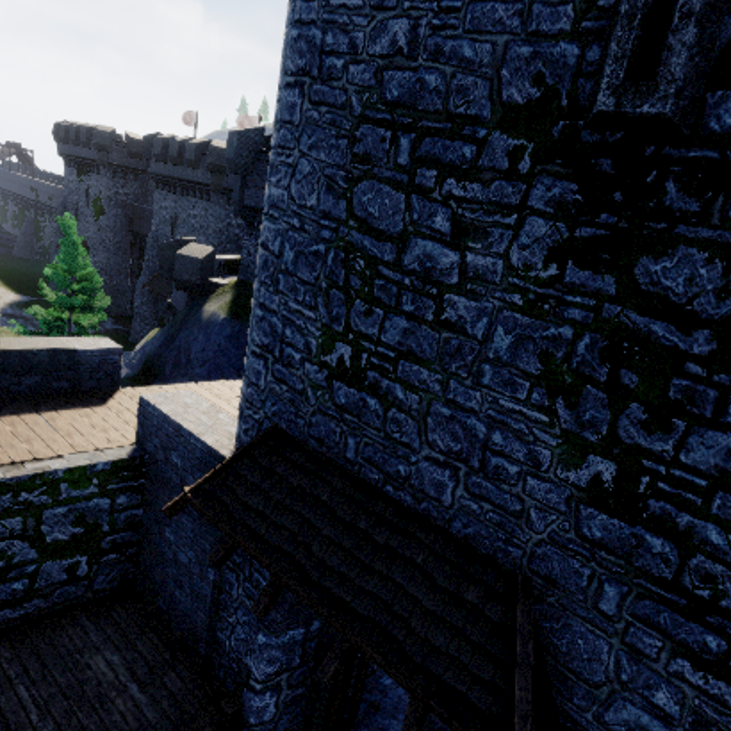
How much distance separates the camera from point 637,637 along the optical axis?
4713 mm

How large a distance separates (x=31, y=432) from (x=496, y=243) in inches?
375

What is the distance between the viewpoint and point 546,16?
16.8 ft

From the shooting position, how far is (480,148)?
5671 mm

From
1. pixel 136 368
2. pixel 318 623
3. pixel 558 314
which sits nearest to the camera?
pixel 558 314

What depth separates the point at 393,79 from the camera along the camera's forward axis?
21.2 ft

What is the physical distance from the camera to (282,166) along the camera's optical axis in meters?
7.91

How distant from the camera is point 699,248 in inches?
168

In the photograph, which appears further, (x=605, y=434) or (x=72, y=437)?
(x=72, y=437)

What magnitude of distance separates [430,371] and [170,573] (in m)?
7.18

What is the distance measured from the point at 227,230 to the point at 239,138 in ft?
65.2

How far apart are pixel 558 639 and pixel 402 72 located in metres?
6.12

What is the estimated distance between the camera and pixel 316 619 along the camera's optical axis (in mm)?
9017

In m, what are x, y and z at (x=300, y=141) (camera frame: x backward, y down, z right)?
(-7.62, -2.87, -0.79)

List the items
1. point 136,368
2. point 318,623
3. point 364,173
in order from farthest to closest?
point 136,368 > point 318,623 > point 364,173

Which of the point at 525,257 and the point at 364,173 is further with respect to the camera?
the point at 364,173

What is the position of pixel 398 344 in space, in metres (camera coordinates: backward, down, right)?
(-6.58, -0.23, 0.41)

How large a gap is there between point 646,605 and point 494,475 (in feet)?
5.95

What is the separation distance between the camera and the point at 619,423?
4764 mm

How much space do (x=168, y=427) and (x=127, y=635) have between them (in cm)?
377

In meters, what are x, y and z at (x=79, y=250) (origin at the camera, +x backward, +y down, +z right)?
(-31.54, -5.84, -14.51)

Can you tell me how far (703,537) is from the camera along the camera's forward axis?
4.30 meters

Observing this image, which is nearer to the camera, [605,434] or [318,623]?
[605,434]
